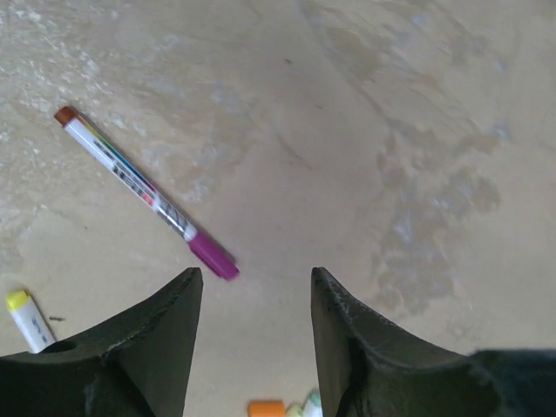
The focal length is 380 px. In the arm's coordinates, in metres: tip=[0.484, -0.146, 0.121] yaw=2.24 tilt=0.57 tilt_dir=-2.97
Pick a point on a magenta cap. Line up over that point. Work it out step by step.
Magenta cap: at (202, 245)
Going straight down, the gripper lands at: (218, 198)
Gap right in the image ≈ -0.013 m
Gap up in the image ≈ -0.029 m
Image right, in the arm's axes = (cos(yaw), sin(yaw)) = (cos(2.24), sin(2.24)) = (-0.620, 0.784)
Image up, in the arm's axes = (-sin(yaw), cos(yaw)) = (-0.784, -0.620)
Move = gap right · image right + gap up · image up = -0.013 · (-0.620, 0.784) + (-0.029) · (-0.784, -0.620) = (0.031, 0.008) m
New position = tip + move = (0.484, -0.146) + (0.031, 0.008) = (0.515, -0.138) m
Length of the move = √(0.031² + 0.008²) = 0.032 m
Already lined up (within 0.02 m)? 0.032 ≥ 0.02, so no
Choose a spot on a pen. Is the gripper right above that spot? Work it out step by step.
Pen: at (97, 145)
Going straight down, the gripper lands at: (218, 198)
Gap right in the image ≈ -0.065 m
Gap up in the image ≈ 0.037 m
Image right, in the arm's axes = (cos(yaw), sin(yaw)) = (cos(2.24), sin(2.24)) = (-0.620, 0.784)
Image up, in the arm's axes = (-sin(yaw), cos(yaw)) = (-0.784, -0.620)
Move = gap right · image right + gap up · image up = -0.065 · (-0.620, 0.784) + 0.037 · (-0.784, -0.620) = (0.011, -0.074) m
New position = tip + move = (0.484, -0.146) + (0.011, -0.074) = (0.495, -0.220) m
Length of the move = √(0.011² + (-0.074)²) = 0.075 m
Lined up (within 0.02 m)? 0.075 ≥ 0.02, so no
